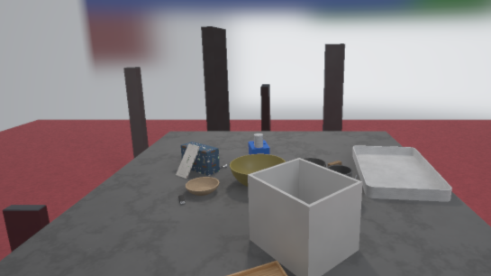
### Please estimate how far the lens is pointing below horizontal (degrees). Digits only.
17

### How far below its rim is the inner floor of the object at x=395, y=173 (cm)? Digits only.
3

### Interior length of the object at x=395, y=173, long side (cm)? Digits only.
36

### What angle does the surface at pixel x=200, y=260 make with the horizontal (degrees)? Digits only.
0

